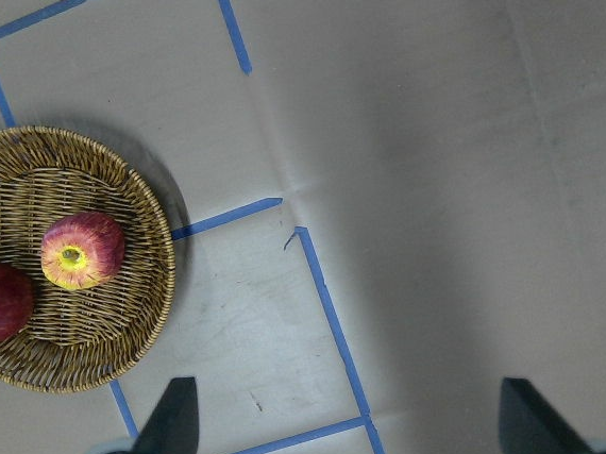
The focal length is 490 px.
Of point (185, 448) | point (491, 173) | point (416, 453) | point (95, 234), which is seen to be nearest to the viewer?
point (185, 448)

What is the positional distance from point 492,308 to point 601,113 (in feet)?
0.661

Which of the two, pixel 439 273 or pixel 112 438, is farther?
pixel 112 438

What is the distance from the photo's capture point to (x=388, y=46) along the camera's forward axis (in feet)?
1.476

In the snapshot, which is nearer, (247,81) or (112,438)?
(247,81)

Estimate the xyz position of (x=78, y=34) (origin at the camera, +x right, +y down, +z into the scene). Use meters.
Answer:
(-0.213, -0.182, 0.465)

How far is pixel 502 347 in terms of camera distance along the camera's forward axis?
472mm

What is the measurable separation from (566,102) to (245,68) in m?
0.293

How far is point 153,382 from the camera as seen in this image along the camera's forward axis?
1.632ft

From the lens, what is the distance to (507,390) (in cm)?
14.0

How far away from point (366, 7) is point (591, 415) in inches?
17.31

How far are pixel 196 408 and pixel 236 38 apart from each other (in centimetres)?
38.7

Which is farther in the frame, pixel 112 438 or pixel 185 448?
pixel 112 438

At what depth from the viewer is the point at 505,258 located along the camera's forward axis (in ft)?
1.520

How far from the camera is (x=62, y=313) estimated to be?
49.0 cm

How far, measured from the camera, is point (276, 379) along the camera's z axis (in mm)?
489

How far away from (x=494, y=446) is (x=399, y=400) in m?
0.104

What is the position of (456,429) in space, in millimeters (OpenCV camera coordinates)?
(151, 199, 484)

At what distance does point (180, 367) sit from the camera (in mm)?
494

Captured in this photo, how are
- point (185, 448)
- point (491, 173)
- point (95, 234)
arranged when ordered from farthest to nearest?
1. point (491, 173)
2. point (95, 234)
3. point (185, 448)

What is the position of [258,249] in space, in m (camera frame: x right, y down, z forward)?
(-0.043, 0.022, 0.476)

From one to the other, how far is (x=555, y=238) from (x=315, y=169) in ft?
0.760

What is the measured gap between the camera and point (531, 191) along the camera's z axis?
45.6cm
